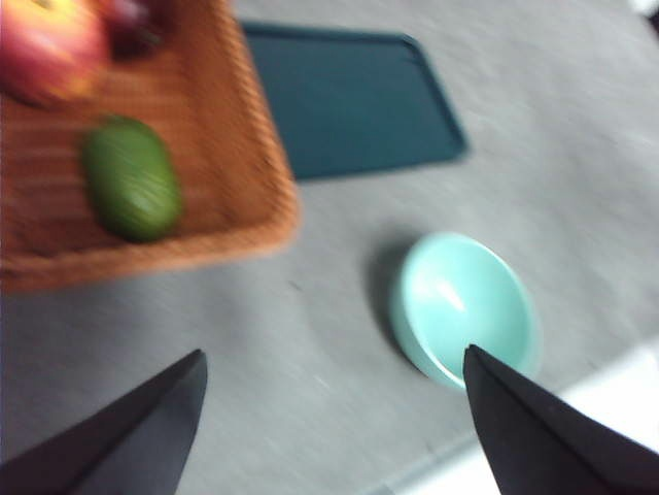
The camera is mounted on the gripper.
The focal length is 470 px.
Query: how far till the fingertips are even with the avocado
Result: The forward distance from the fingertips along the tool axis to the avocado is 6.2 inches.
Query: What's the left-right and up-down distance between where the gripper is pointing and the avocado?
Result: You point straight at the avocado after moving 4.7 inches left and 0.2 inches up.
